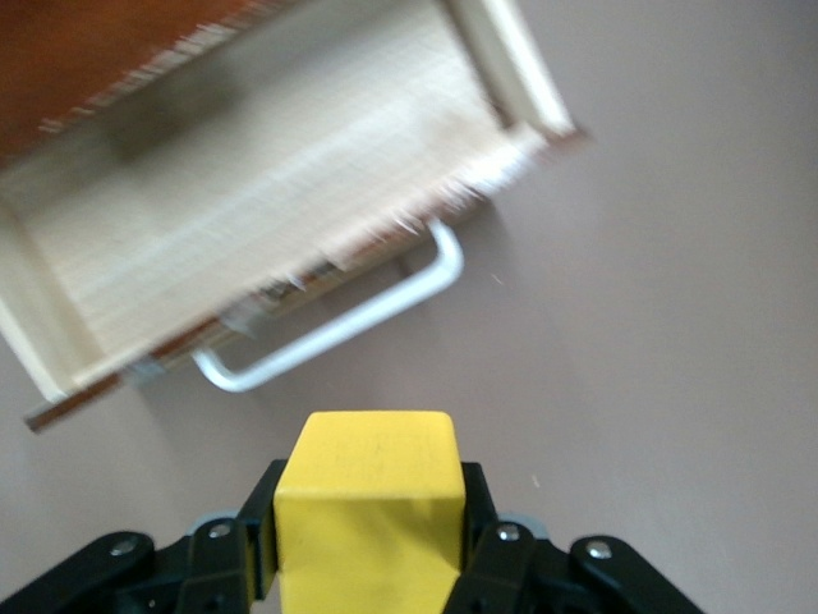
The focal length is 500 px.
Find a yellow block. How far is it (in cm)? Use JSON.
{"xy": [371, 493], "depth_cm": 12.8}
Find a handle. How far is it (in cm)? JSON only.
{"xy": [441, 274], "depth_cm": 28.7}
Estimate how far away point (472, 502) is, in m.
0.130
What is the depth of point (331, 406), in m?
0.446
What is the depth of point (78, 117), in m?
0.221
